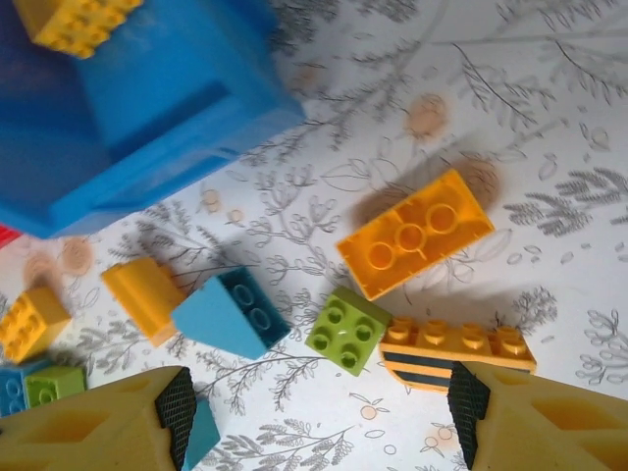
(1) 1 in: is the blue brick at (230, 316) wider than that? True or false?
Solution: True.
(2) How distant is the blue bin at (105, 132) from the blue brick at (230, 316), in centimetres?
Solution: roughly 15 cm
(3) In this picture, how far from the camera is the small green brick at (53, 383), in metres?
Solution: Its depth is about 0.26 m.
